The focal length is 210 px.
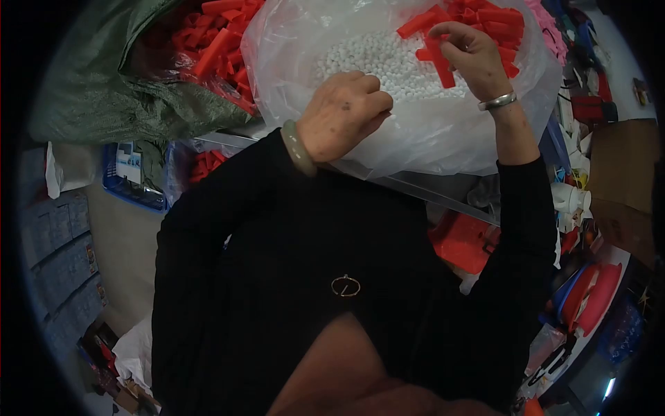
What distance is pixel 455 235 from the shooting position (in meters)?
0.645

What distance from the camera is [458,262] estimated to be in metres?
0.668

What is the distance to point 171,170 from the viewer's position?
2.048 ft

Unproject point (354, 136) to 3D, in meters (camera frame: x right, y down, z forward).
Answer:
(0.012, -0.074, 0.211)

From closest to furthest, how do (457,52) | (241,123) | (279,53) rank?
(457,52), (279,53), (241,123)

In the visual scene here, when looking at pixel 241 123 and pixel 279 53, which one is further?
pixel 241 123

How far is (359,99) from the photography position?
18.5 cm

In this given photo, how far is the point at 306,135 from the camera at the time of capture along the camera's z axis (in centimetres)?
20.5

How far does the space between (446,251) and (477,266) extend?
172 millimetres

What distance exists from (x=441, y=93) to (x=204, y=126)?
40.6 cm

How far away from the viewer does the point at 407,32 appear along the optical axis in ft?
0.830

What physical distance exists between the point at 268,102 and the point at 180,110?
0.143 metres

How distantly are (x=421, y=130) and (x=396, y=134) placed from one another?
0.123ft

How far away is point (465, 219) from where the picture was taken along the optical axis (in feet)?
2.069

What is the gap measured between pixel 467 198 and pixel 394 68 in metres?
0.312

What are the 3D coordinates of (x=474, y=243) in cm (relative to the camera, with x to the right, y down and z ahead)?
(47.0, 12.6, 65.0)

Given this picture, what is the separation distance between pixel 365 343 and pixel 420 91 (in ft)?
1.288

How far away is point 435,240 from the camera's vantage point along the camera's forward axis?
658 millimetres

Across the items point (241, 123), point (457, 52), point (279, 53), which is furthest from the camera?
point (241, 123)

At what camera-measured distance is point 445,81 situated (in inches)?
9.83

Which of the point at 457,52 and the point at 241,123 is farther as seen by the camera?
the point at 241,123

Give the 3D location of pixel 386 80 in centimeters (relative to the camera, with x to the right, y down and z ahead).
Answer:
(7.8, -23.1, 33.0)
